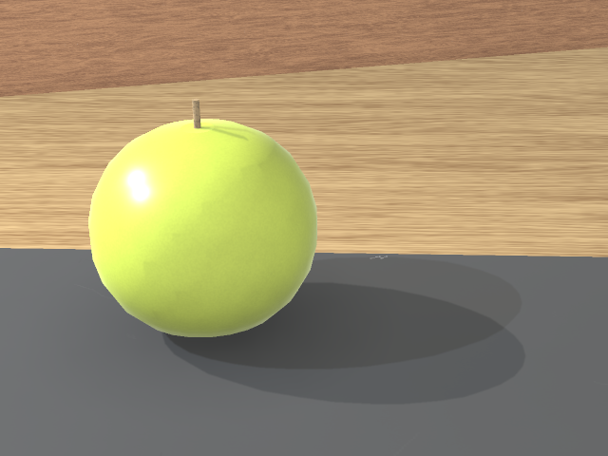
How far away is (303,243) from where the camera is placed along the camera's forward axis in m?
0.386

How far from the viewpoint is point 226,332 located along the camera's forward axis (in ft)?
1.282

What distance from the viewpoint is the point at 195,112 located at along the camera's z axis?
0.386m

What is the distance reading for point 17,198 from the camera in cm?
274.2

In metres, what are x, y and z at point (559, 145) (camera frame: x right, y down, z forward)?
(0.681, -0.219, 2.981)

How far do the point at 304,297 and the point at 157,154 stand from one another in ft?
0.302

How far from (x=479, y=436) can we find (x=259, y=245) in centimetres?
9.4

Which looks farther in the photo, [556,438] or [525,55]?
[525,55]

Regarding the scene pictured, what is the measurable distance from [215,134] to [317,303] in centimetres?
8.4

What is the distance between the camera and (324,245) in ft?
7.984

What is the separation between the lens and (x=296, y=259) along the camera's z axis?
384 millimetres

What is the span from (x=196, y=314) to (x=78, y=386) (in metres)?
0.047

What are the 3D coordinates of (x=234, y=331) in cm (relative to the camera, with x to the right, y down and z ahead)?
(-2.4, 3.6, 39.1)

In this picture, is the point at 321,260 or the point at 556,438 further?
the point at 321,260

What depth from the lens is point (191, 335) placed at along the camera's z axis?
391mm

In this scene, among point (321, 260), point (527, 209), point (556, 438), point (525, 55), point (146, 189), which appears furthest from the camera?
point (525, 55)

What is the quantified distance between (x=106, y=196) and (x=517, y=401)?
6.02 inches

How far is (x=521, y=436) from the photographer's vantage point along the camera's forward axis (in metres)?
0.344

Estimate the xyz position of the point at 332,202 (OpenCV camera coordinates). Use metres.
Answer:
(0.067, -0.060, 2.657)

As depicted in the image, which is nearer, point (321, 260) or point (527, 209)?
point (321, 260)

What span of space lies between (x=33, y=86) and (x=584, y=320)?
10.910 ft

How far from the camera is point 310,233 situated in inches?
15.36

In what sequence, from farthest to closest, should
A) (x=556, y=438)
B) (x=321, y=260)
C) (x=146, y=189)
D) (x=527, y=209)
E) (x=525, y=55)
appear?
(x=525, y=55) → (x=527, y=209) → (x=321, y=260) → (x=146, y=189) → (x=556, y=438)
